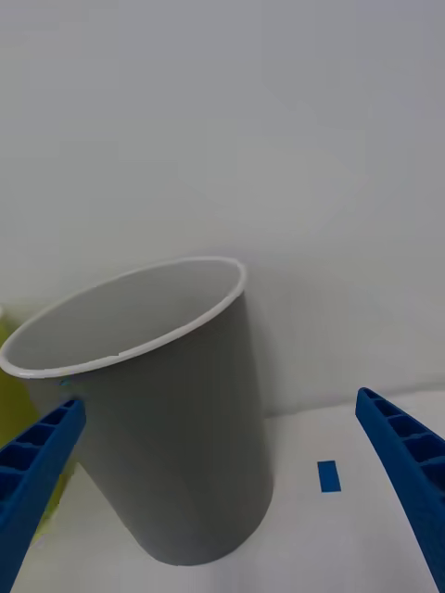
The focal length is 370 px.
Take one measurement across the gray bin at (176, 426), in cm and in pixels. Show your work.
True size ≈ 27.2 cm
Edges: (117, 278), (154, 557)
Apparent size = √((154 - 117)² + (557 - 278)²) = 281 px
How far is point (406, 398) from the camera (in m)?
0.44
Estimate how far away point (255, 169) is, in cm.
35.3
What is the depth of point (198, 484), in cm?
28.1
